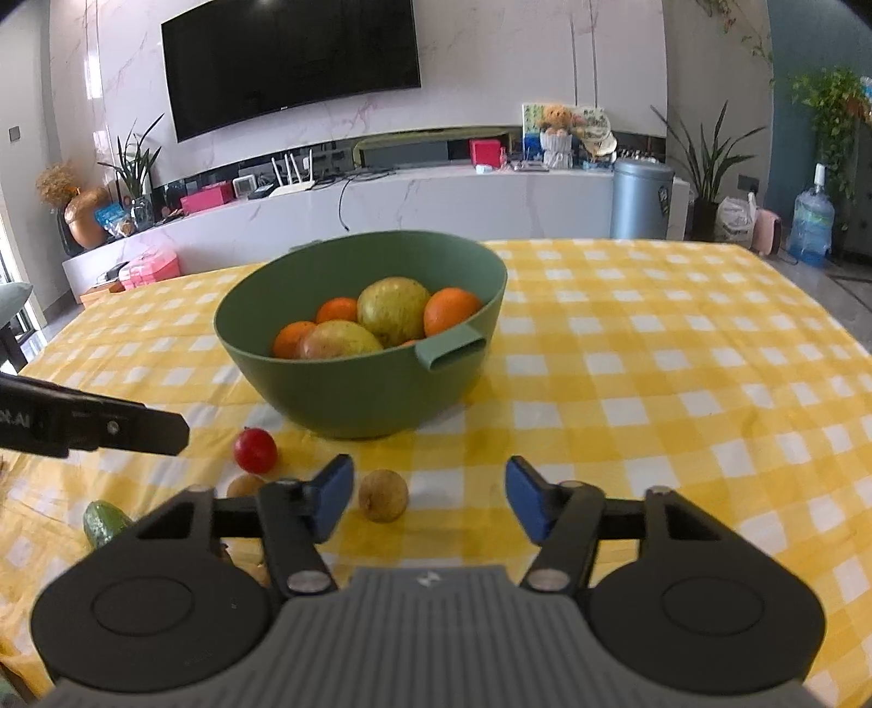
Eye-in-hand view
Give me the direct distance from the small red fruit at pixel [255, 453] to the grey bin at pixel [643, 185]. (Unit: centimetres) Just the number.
156.6
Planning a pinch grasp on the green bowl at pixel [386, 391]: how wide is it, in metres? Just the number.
0.150
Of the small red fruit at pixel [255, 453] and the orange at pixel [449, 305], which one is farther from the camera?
orange
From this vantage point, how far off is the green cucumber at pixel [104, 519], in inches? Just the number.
6.5
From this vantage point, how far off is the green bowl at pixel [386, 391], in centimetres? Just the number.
20.9
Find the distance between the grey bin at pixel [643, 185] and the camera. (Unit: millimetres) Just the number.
1273
